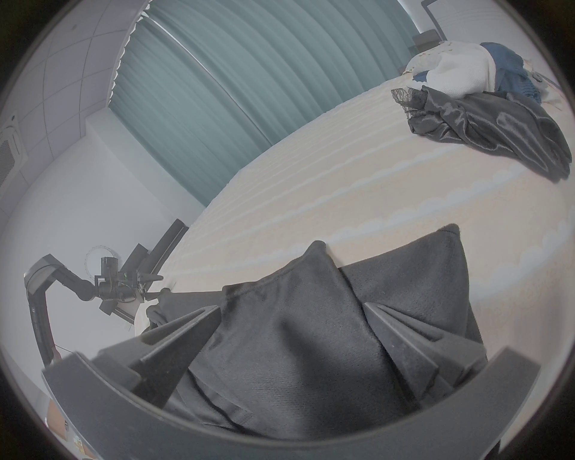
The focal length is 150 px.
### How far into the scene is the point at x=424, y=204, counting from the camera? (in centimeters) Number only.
10.9

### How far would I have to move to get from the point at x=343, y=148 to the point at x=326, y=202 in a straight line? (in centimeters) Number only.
16.5

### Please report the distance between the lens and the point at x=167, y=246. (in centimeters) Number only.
179.5

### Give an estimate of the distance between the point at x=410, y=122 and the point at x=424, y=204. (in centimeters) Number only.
16.7

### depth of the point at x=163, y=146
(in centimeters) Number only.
161.6

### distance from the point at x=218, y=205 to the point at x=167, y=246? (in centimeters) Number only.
170.1

